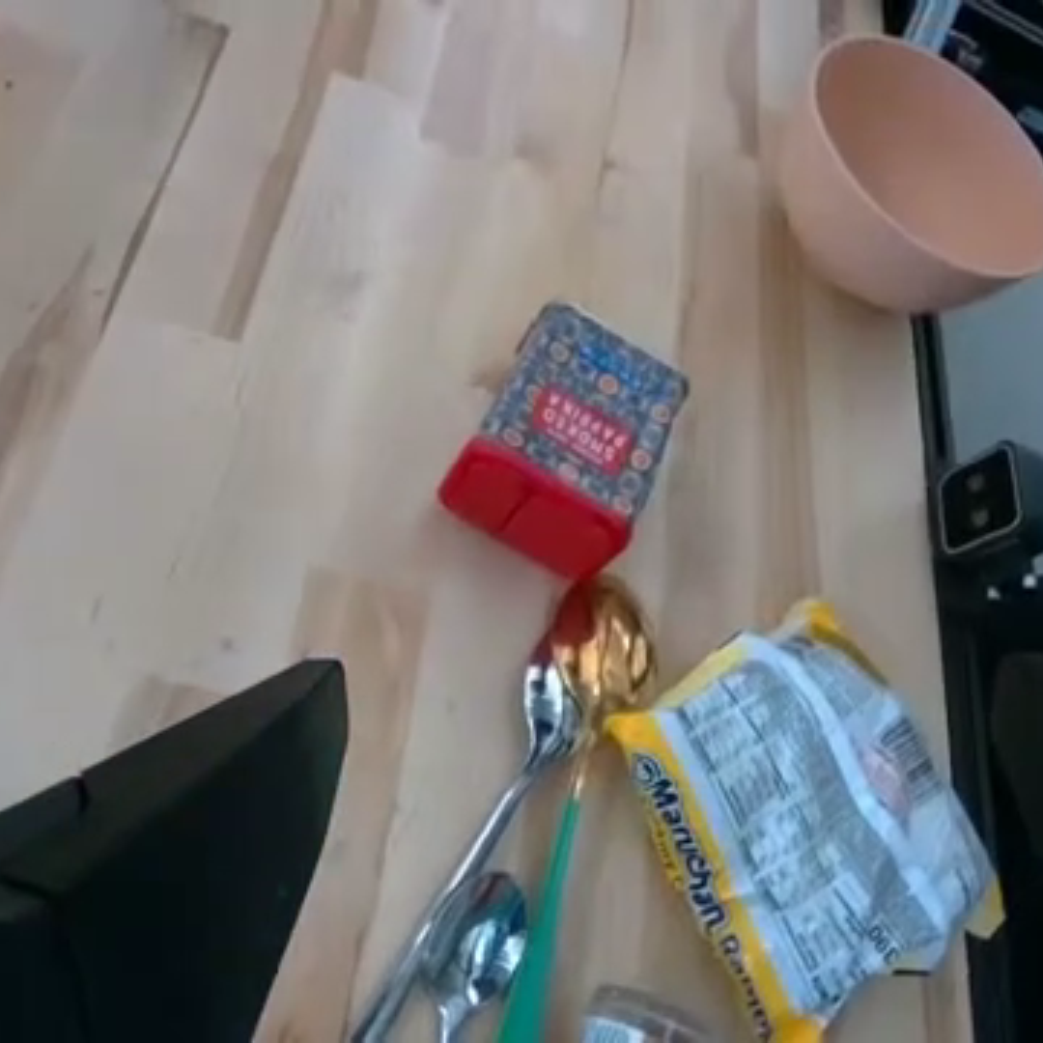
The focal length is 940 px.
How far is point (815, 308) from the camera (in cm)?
48.2
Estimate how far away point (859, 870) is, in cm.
30.7
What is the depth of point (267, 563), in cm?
31.6
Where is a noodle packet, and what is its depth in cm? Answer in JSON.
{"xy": [827, 867], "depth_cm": 30.8}
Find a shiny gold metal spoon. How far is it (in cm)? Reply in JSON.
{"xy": [601, 627], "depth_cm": 34.5}
